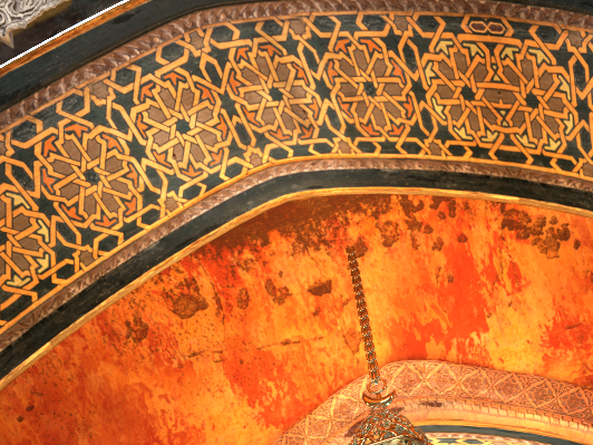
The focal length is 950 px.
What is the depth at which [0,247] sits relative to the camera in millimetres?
3825

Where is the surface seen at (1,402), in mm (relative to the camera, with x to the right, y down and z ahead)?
(-1765, 1123, 6241)

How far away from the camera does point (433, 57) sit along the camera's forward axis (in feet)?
11.5

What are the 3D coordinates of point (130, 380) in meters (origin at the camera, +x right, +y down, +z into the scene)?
(-0.99, 0.99, 6.13)

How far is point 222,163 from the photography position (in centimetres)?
410

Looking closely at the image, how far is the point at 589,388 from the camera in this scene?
5.47 metres

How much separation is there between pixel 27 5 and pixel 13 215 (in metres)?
0.77

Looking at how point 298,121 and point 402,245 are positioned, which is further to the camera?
point 402,245

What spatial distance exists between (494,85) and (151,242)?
159 centimetres

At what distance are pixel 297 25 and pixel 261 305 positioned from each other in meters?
2.66

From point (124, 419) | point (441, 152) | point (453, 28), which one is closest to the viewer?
point (453, 28)

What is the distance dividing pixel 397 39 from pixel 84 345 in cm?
338

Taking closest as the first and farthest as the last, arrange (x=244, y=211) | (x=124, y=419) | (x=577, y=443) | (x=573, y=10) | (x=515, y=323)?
(x=573, y=10) < (x=244, y=211) < (x=577, y=443) < (x=515, y=323) < (x=124, y=419)

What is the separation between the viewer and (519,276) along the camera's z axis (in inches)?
226

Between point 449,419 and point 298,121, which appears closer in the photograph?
point 298,121

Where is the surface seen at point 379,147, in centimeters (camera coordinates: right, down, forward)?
(34, -30, 397)

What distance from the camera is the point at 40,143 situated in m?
3.70

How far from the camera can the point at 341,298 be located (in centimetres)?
591

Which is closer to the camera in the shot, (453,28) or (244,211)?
(453,28)

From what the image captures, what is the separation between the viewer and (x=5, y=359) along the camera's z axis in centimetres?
407

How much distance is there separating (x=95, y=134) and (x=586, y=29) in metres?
1.83

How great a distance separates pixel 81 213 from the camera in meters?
3.94

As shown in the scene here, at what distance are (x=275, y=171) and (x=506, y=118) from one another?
3.57 feet
